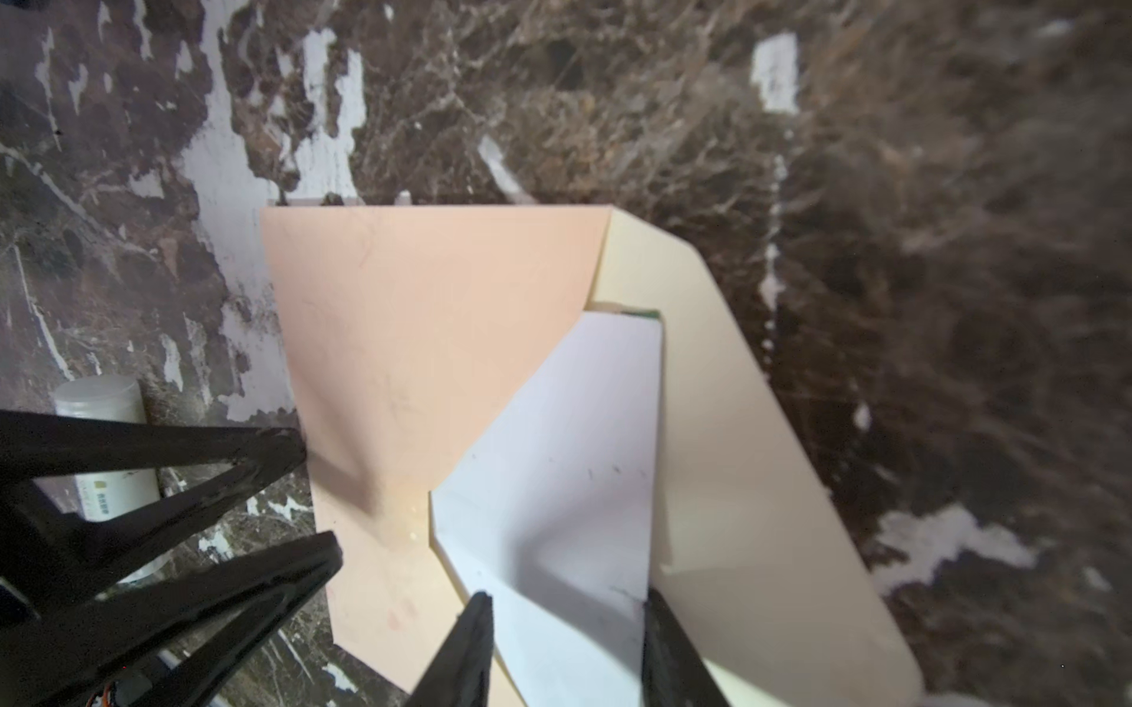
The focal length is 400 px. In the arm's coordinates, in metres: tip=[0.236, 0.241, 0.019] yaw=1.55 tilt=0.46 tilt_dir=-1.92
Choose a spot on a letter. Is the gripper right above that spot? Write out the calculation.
Letter: at (569, 458)
Spot straight below the gripper: (568, 561)
Gap right in the image ≈ -0.001 m
Gap up in the image ≈ 0.027 m
Image right, in the arm's axes = (cos(yaw), sin(yaw)) = (cos(1.55), sin(1.55)) = (0.021, 1.000)
Image up, in the arm's axes = (-sin(yaw), cos(yaw)) = (-1.000, 0.021)
Move = gap right × image right + gap up × image up = -0.001 × (0.021, 1.000) + 0.027 × (-1.000, 0.021) = (-0.027, 0.000) m
New position = tip + move = (0.236, 0.241) + (-0.027, 0.000) = (0.209, 0.241) m
Length of the move = √((-0.027)² + 0.000²) = 0.027 m
Lined up (within 0.02 m)? 0.027 ≥ 0.02, so no
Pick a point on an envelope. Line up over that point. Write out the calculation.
Envelope: at (429, 319)
Spot straight below the gripper: (568, 561)
Gap right in the image ≈ -0.041 m
Gap up in the image ≈ 0.054 m
Image right, in the arm's axes = (cos(yaw), sin(yaw)) = (cos(1.55), sin(1.55)) = (0.021, 1.000)
Image up, in the arm's axes = (-sin(yaw), cos(yaw)) = (-1.000, 0.021)
Move = gap right × image right + gap up × image up = -0.041 × (0.021, 1.000) + 0.054 × (-1.000, 0.021) = (-0.055, -0.040) m
New position = tip + move = (0.236, 0.241) + (-0.055, -0.040) = (0.181, 0.201) m
Length of the move = √((-0.055)² + (-0.040)²) = 0.068 m
Lined up already (within 0.02 m)? 0.068 ≥ 0.02, so no
